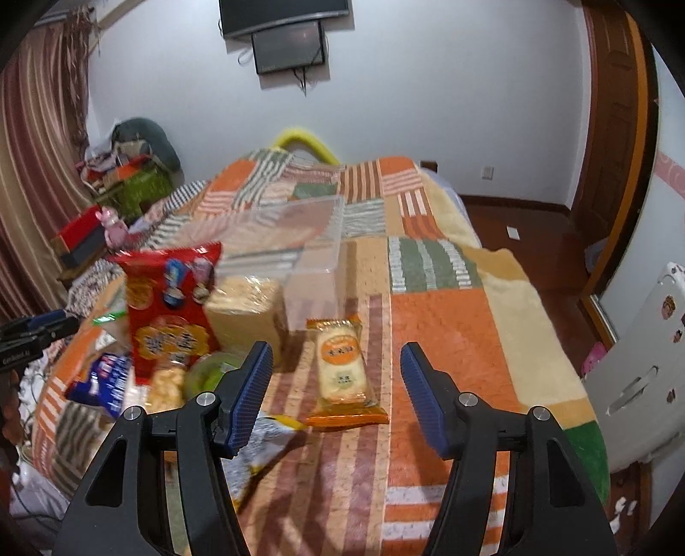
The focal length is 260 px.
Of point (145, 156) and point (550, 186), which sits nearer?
point (145, 156)

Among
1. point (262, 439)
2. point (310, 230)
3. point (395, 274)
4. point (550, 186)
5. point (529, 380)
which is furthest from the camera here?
point (550, 186)

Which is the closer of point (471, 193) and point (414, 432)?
point (414, 432)

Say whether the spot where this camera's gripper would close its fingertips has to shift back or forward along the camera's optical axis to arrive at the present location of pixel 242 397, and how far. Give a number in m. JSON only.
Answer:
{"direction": "back", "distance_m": 0.054}

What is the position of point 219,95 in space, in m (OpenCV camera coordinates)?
(-0.712, -1.169, 1.208)

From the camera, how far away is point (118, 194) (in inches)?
46.39

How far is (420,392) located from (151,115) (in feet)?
6.987

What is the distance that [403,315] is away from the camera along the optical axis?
0.239 m

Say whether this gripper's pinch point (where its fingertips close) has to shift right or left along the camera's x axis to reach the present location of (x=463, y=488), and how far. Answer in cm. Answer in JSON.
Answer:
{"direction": "right", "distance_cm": 2.7}

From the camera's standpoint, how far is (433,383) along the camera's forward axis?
0.080m

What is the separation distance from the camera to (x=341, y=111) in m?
1.307

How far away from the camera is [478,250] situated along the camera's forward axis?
338mm

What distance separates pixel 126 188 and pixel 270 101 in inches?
40.52

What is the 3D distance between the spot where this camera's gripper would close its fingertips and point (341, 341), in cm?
7.9

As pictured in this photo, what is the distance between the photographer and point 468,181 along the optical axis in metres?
1.532

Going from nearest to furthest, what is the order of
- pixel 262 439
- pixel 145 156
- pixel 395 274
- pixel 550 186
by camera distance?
pixel 262 439, pixel 395 274, pixel 145 156, pixel 550 186

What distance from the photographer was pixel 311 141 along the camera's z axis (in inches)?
55.94

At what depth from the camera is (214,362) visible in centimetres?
17.6

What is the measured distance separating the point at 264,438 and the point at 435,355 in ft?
0.474

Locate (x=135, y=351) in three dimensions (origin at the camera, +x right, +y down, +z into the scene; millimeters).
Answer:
(-167, 56, 170)

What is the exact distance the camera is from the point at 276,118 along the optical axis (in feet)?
4.389

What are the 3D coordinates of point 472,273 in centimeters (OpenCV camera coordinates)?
(14.8, -1.2, 25.6)

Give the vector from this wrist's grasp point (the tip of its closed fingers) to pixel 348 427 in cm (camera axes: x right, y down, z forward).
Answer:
(0.8, 6.2, 3.4)

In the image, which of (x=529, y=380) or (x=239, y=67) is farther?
(x=239, y=67)

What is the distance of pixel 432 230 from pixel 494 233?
121.6 cm

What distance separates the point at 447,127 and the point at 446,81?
1.014 feet

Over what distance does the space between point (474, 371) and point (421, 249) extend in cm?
16.6
